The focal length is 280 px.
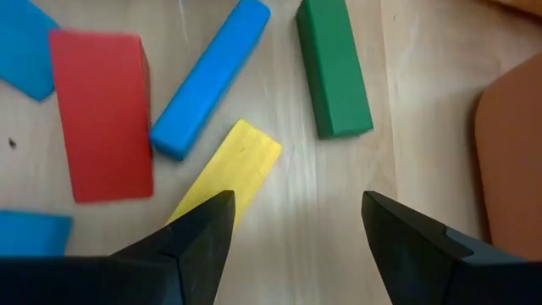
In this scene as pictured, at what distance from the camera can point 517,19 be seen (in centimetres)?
20.0

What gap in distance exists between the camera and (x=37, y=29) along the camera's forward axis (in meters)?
0.108

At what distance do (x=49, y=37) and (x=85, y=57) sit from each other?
0.038 feet

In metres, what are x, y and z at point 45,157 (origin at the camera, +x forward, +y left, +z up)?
(0.108, 0.091, -0.002)

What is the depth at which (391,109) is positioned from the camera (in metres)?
0.156

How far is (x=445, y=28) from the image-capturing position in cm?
18.0

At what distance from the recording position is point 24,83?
0.107 m

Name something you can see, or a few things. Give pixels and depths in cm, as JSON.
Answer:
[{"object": "blue bar", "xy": [212, 76], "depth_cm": 10.8}, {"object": "red block", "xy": [101, 114], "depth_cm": 10.1}, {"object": "yellow block", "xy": [229, 165], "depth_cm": 11.2}, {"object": "green bar", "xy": [334, 69], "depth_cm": 13.5}]

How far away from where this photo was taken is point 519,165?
0.135 meters

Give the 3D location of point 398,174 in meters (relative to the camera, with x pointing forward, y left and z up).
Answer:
(0.149, -0.068, -0.012)

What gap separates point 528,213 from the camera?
0.131m

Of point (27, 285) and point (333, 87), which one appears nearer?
point (27, 285)

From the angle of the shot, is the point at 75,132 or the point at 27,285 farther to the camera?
the point at 75,132

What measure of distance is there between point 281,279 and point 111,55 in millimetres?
114

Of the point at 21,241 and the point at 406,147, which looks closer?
the point at 21,241

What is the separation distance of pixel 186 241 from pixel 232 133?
0.057m

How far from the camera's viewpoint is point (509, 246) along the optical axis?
5.48 inches

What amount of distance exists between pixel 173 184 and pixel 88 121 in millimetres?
40
